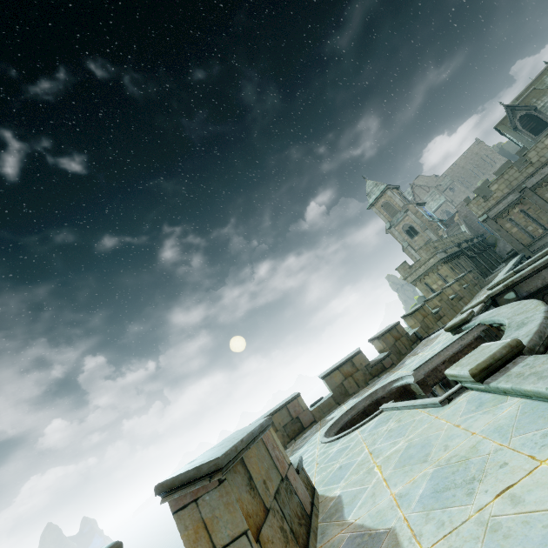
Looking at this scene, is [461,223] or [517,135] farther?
[461,223]

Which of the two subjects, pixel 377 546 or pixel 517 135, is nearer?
pixel 377 546

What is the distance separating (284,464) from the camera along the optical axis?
405 centimetres

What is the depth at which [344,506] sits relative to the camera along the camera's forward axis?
3816 mm

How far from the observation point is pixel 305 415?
479 inches

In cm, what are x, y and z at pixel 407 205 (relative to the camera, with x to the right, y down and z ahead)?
(2420, -1237, 5035)

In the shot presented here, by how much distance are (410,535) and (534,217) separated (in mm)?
28996

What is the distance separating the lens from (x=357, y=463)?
492cm

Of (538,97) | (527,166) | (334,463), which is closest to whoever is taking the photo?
(334,463)

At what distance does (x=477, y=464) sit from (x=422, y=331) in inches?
547

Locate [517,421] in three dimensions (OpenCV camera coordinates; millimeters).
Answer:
(2655, 1608, 3054)

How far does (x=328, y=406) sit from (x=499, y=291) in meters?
9.06

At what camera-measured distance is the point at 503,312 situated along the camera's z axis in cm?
767

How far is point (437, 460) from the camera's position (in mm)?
3369

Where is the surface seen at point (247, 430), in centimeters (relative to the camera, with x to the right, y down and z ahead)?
(-37, 218, 391)

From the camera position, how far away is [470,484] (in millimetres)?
2629

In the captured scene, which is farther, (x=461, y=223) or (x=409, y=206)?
(x=409, y=206)

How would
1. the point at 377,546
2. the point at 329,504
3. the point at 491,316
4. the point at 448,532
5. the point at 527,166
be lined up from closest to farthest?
the point at 448,532 → the point at 377,546 → the point at 329,504 → the point at 491,316 → the point at 527,166

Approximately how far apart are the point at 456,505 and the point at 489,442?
919 millimetres

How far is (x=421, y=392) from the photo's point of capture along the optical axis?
8496 millimetres

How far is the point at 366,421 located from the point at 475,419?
372cm

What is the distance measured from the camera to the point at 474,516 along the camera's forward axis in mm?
2271

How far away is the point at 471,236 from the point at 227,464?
4549 cm
